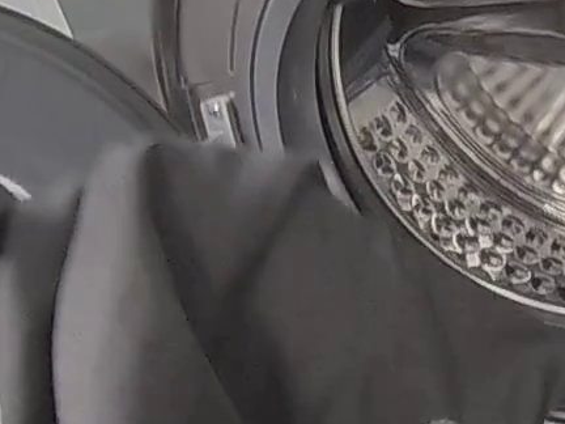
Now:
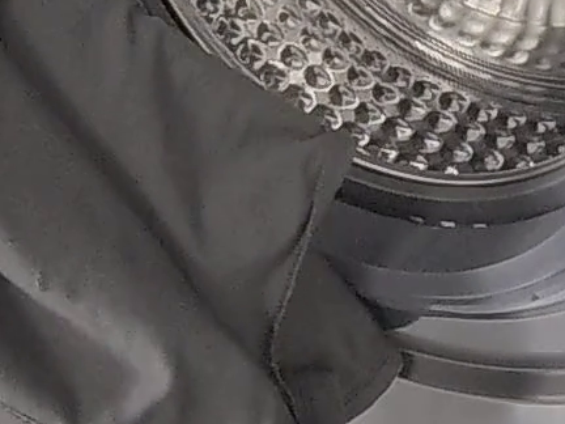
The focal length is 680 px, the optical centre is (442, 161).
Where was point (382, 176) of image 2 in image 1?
[541, 311]
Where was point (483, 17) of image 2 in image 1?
out of view
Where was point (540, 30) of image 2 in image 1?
out of view
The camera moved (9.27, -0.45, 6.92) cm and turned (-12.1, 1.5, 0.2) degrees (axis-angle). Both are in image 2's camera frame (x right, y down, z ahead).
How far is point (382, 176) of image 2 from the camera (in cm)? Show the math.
In image 1: (541, 311)
Lens distortion: small
With the camera's turn undone = (541, 311) rotated by (12.1, -1.5, -0.2) degrees = (521, 164)
Disparity in x = 521 − 382 = 139 px
Pixels from centre = 521 − 442 = 79 px
Depth = (focal length × move right − pixels from centre × move ahead) / disparity = (680 × 9.27 − 79 × 6.92) / 139 = (6303.6 − 546.68) / 139 = 5756.92 / 139 = 41.4 cm
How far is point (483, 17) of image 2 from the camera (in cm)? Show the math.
In image 1: out of view, so can't triangulate
Depth by eye ≈ 55.8 cm
